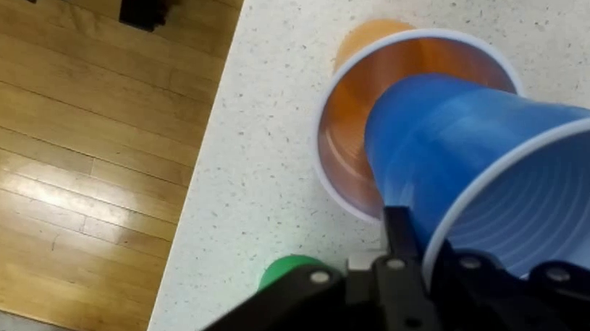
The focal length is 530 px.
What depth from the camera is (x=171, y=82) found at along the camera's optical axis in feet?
3.886

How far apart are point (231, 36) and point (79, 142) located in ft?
1.449

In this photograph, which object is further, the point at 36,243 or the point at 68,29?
the point at 36,243

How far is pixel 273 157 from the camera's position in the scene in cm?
35.9

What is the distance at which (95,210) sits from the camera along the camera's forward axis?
132.1 centimetres

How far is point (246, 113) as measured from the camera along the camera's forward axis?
34.8 cm

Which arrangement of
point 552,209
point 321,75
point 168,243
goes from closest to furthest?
point 552,209
point 321,75
point 168,243

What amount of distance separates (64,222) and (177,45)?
55.0 cm

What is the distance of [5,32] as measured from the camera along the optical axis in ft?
3.796

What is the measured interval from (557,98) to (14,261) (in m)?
1.411

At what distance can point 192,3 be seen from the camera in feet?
3.661

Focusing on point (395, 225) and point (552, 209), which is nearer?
point (395, 225)

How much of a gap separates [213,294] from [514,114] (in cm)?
30.9

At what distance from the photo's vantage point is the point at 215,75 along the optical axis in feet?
3.850

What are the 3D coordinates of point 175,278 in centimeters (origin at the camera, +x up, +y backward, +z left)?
(-8.6, -40.1, 9.0)

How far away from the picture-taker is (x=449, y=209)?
0.132 meters

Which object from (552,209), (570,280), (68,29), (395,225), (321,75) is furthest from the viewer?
(68,29)

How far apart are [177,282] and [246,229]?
72mm

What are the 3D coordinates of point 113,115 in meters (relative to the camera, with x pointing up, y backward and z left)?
(0.111, -1.221, 0.411)

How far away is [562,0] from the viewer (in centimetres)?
31.2

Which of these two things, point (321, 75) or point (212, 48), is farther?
point (212, 48)

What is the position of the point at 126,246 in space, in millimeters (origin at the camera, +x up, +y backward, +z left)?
(-207, -1362, 431)

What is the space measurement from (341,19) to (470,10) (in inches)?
3.00
